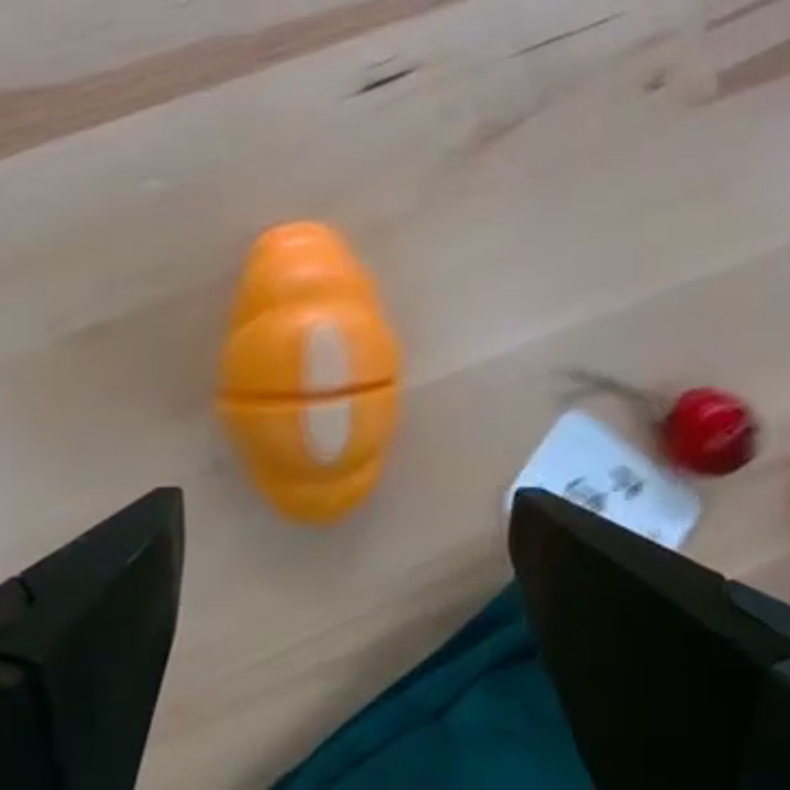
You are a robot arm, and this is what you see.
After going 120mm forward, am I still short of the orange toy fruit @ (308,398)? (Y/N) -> N
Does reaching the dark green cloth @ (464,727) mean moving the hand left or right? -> right
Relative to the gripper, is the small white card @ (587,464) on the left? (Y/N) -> N
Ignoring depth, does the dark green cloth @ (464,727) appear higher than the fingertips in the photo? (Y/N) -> N
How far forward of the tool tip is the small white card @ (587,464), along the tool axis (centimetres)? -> 8.5cm
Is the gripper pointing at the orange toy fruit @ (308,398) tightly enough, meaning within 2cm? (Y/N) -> Y
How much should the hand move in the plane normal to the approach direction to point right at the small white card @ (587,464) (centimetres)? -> right: 7.1cm and down: 2.9cm
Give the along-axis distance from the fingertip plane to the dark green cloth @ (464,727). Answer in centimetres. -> 5.3cm
